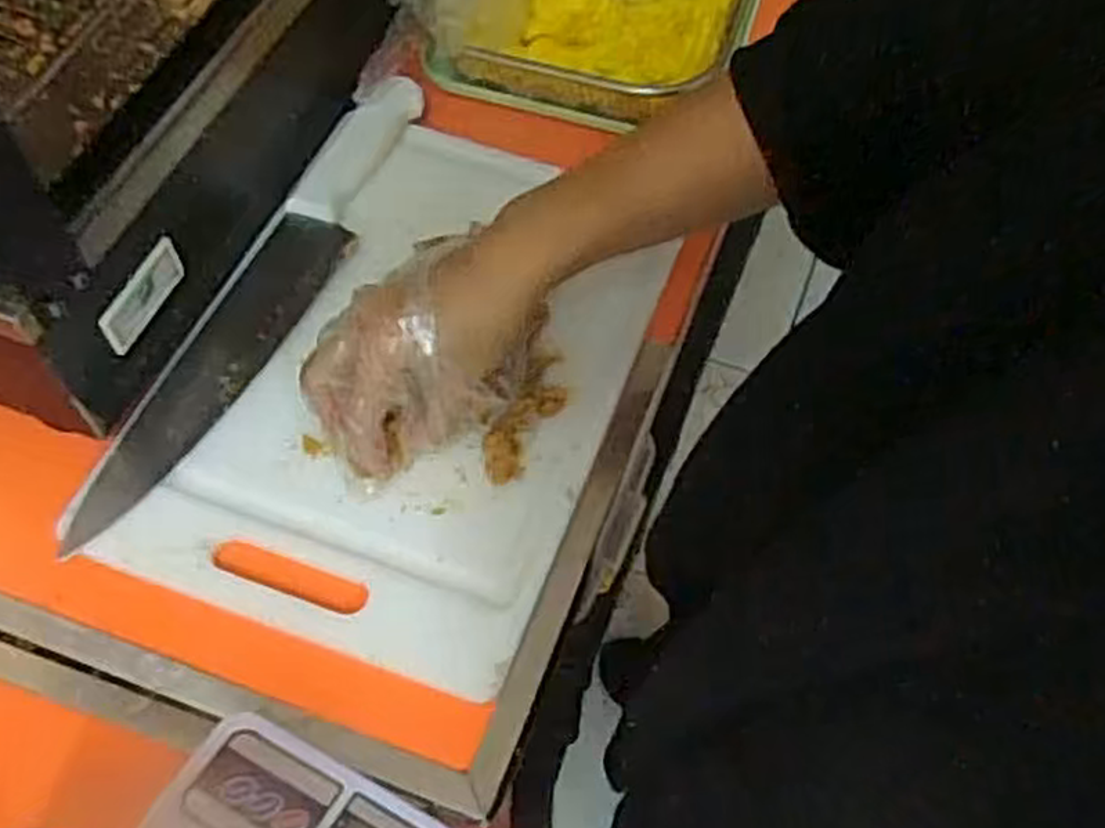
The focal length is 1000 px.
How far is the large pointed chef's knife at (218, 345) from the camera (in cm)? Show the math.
Edges: (413, 80), (74, 552)
Physical size parallel to the image plane: about 34.3 cm
Apparent size = sqrt((413 - 74)^2 + (552 - 80)^2) = 581 px
Distance from the camera = focal length * physical size / apparent size = 1000 * 34.3 / 581 = 59.0 cm
